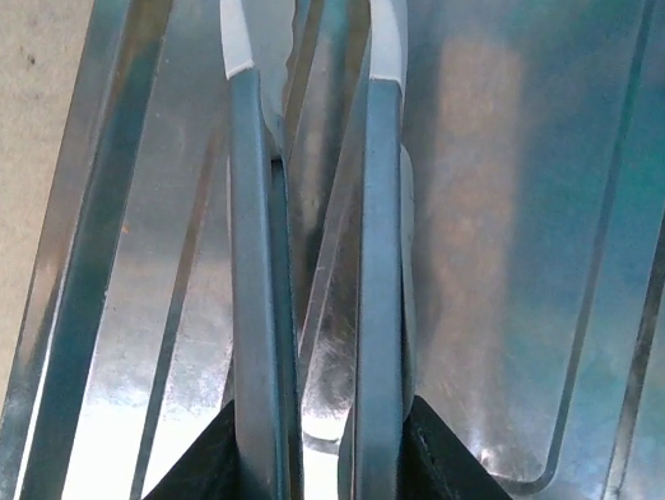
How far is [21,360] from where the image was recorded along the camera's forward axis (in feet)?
0.510

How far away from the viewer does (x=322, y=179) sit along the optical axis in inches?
6.34

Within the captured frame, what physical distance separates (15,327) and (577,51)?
0.206 meters

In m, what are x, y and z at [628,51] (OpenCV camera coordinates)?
(0.097, -0.065, 0.165)

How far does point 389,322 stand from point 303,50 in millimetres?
112

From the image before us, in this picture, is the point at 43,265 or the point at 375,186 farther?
the point at 43,265

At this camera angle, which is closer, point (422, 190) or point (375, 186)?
point (375, 186)

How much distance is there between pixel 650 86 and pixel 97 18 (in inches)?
7.19

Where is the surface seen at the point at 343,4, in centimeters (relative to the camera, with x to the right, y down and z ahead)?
(0.3, -7.9, 16.0)

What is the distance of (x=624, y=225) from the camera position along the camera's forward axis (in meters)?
0.165

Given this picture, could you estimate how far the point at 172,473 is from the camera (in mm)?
65

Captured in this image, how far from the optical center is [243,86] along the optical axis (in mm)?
96

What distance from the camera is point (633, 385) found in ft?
0.536

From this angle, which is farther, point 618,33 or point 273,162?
point 618,33

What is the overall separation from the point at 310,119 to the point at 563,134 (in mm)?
83

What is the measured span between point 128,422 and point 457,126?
0.468 feet

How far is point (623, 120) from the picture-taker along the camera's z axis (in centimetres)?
16.5

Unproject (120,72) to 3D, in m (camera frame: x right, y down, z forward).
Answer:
(-0.069, -0.058, 0.160)

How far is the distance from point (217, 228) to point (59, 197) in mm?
53

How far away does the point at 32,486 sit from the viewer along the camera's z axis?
15.1 centimetres

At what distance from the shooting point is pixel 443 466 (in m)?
0.067
